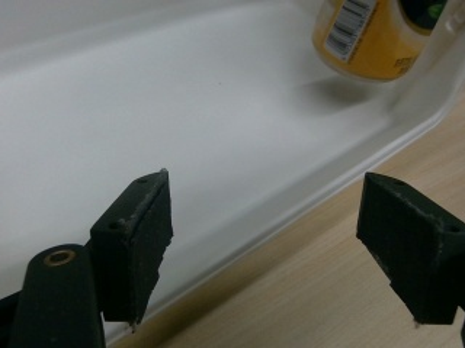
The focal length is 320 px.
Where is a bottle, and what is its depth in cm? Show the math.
Pixel: (372, 32)
Endpoints: (313, 40), (426, 40)
Size in the image = 426 - 313 = 113 px
True size ~ 6.1 cm
Distance from the camera = focal length * true size / size in the image = 320 * 6.1 / 113 = 17.3 cm
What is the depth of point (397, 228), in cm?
8.2
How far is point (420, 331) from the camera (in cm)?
14.3
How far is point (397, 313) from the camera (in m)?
0.146
